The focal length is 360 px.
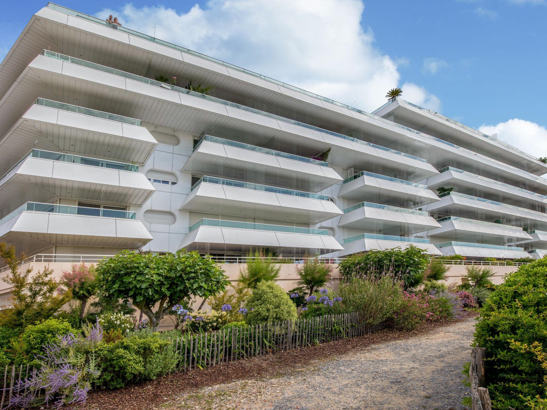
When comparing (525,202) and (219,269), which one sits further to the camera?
(525,202)

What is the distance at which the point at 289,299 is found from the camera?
11875 millimetres

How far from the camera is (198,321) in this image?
11.4 meters

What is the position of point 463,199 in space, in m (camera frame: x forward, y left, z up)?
(38.91, -20.24, 0.61)

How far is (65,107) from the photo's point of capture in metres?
19.4

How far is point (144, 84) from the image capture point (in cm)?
2203

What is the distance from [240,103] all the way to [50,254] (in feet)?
61.0

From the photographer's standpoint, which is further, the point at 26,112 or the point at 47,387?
the point at 26,112

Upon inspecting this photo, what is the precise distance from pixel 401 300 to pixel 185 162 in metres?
16.7

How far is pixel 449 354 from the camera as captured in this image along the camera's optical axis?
9758 mm

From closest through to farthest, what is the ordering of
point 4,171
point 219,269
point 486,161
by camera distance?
point 219,269
point 4,171
point 486,161

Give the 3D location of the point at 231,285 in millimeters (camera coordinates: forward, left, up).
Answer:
(13594, 1550, -3015)

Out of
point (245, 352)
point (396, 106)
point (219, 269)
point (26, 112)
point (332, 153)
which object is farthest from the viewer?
point (396, 106)

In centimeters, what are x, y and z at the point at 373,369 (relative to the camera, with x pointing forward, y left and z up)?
(867, -238, -393)

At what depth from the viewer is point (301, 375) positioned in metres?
8.45

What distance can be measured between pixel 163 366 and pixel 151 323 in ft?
9.81

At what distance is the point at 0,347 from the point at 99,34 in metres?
18.6

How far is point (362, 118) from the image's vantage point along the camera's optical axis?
32.7 metres

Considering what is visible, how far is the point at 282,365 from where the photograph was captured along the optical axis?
9.30 meters

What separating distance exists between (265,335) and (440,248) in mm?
31521

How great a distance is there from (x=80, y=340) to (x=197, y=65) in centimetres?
2065

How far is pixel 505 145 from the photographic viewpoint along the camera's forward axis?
50.2m
